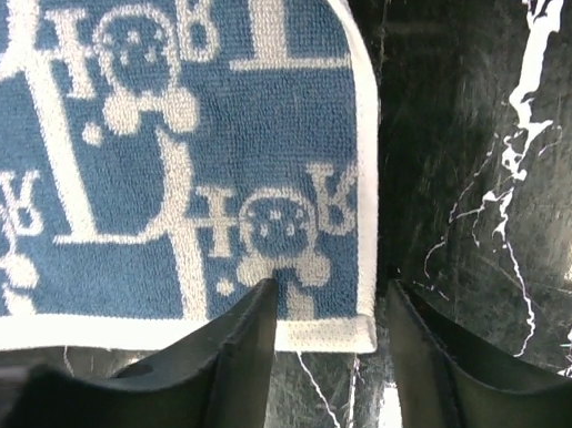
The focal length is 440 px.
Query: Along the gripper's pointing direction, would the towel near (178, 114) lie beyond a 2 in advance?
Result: no
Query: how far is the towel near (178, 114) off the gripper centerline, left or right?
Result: Close to 47 mm left.
